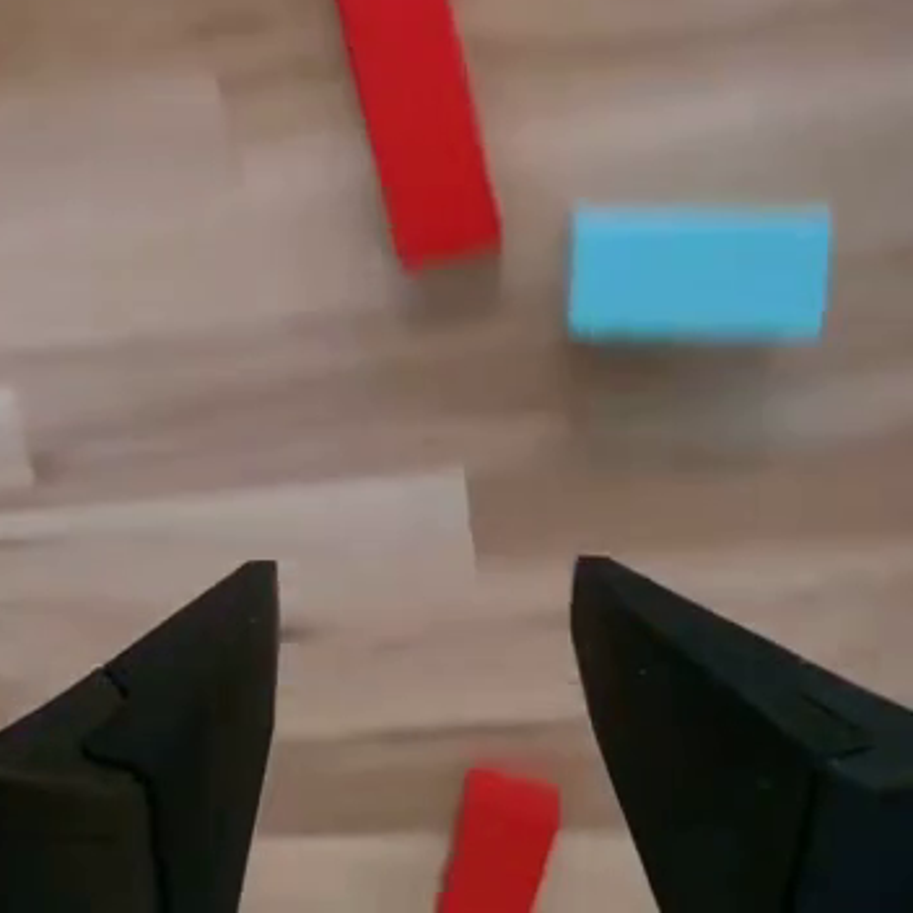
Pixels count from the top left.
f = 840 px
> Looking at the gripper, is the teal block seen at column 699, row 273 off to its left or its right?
Right
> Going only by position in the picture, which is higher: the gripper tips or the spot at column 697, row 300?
The spot at column 697, row 300
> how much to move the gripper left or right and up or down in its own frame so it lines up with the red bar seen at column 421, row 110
7 mm right, 62 mm up
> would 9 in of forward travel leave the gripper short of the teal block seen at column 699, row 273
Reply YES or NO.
NO
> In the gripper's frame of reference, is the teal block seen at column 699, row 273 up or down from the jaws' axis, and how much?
24 mm up
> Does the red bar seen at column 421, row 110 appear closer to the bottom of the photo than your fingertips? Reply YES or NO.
NO
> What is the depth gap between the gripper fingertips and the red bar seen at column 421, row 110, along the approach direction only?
Approximately 145 mm
